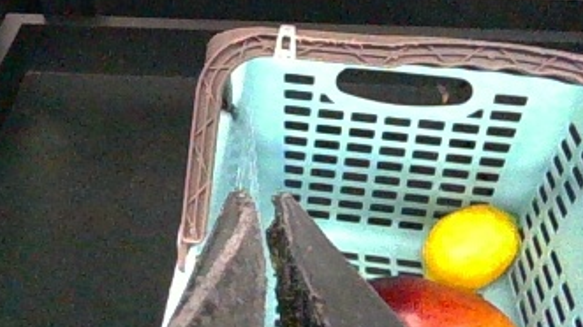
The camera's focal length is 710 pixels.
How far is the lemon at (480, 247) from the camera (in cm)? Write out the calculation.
Real size: about 7.5 cm
Opposite edges: (423, 247), (520, 247)
Apparent size = 520 - 423 = 97 px
Depth = focal length * real size / apparent size = 710 * 7.5 / 97 = 54.9 cm
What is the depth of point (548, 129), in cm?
55.0
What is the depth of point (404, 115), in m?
0.574
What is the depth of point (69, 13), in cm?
88.9
